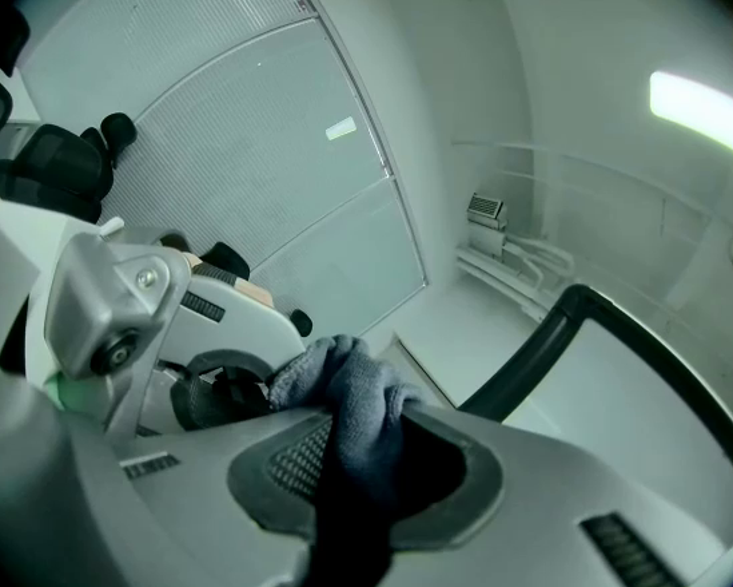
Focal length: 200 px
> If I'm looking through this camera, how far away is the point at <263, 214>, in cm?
About 105.6 cm
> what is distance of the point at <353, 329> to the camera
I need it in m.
About 1.854 m
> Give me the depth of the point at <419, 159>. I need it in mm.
About 1260 mm
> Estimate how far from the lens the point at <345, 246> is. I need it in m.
About 1.397 m
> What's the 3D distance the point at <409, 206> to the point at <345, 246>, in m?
About 0.564 m
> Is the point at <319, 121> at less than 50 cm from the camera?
No
